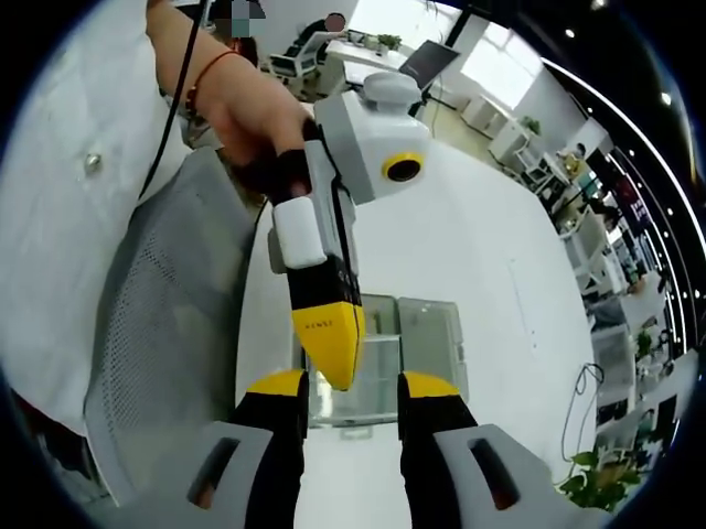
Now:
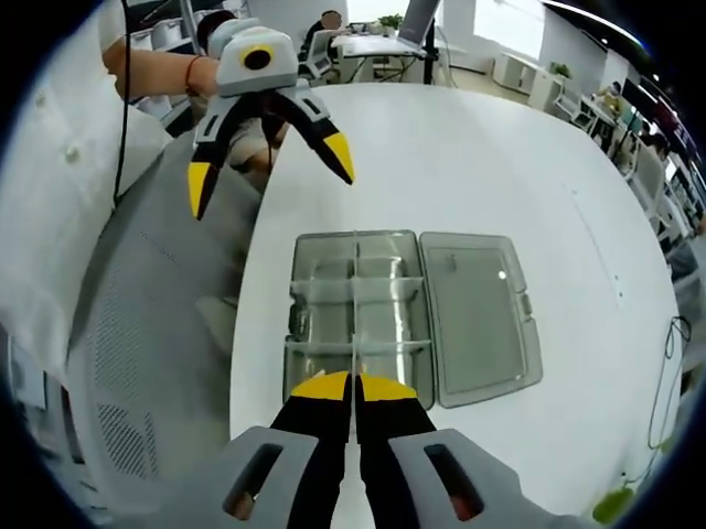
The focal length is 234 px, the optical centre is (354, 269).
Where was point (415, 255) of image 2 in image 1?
[393, 314]
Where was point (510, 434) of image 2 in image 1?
hidden
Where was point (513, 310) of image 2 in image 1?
[451, 356]
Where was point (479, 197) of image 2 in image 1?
[436, 262]
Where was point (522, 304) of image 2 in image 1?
[458, 352]
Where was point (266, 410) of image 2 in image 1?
hidden
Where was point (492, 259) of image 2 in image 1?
[440, 318]
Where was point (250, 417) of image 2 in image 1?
hidden
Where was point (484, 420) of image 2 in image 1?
hidden
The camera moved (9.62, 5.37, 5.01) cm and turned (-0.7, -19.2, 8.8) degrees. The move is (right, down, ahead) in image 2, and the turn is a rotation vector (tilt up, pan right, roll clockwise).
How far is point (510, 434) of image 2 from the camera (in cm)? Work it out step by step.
In image 1: hidden, so can't triangulate
Depth ≈ 15.4 cm
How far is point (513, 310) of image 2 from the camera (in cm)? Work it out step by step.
In image 1: (451, 356)
Lens distortion: too large to triangulate
Depth ≈ 19.5 cm
